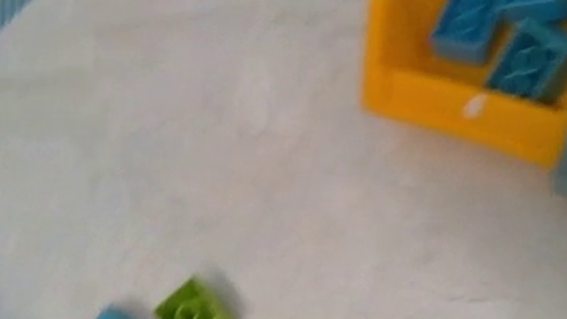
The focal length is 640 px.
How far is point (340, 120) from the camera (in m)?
0.394
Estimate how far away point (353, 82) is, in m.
0.403
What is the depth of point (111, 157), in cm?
44.2
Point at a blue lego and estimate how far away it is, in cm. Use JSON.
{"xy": [461, 37], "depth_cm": 36.3}
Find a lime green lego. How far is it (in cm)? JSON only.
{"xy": [194, 314], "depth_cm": 35.3}
